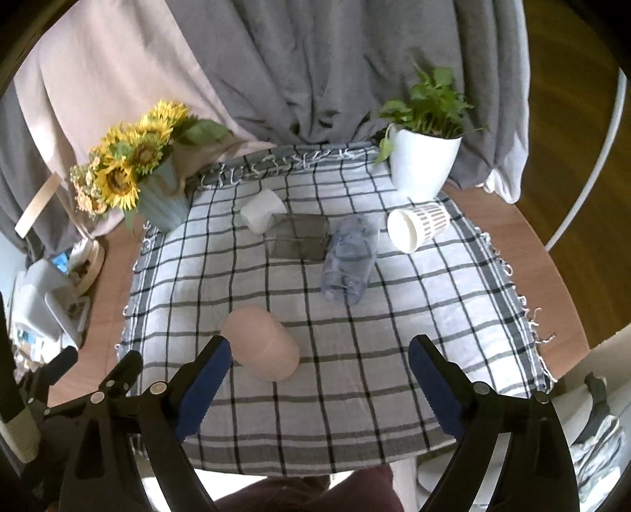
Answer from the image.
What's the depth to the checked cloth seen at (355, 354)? About 30.6 cm
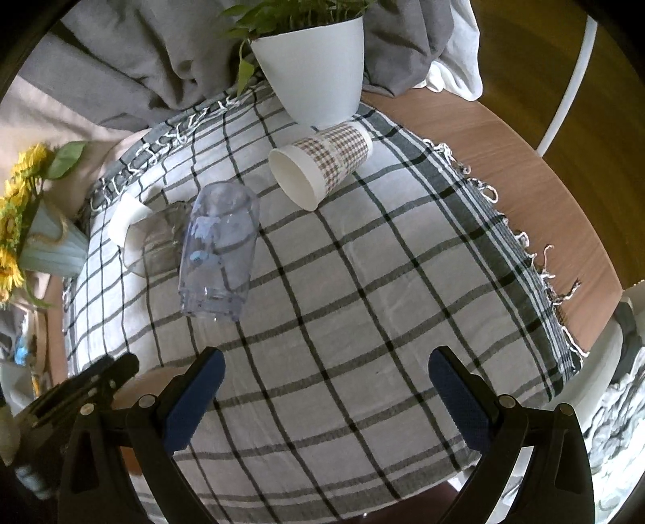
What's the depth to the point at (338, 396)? About 19.3 cm
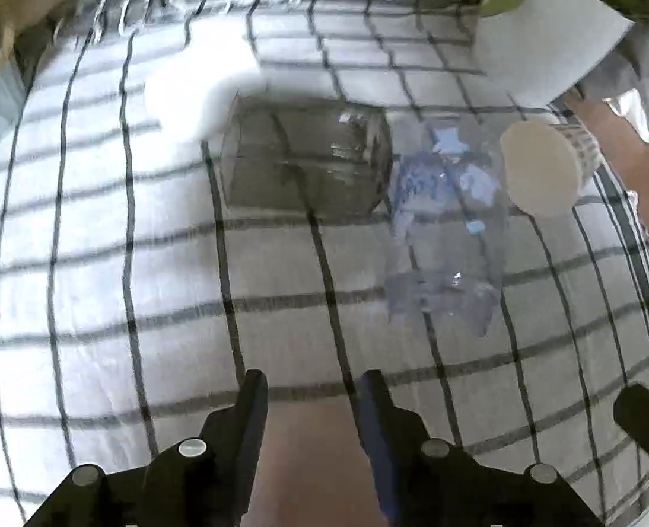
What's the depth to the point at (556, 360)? About 21.9 cm
